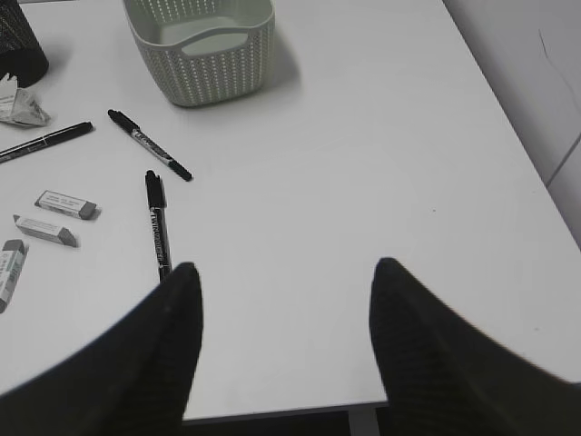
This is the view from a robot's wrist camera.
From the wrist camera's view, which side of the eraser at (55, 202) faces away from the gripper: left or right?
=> Left.
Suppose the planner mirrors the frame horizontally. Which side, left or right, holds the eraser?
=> Right.
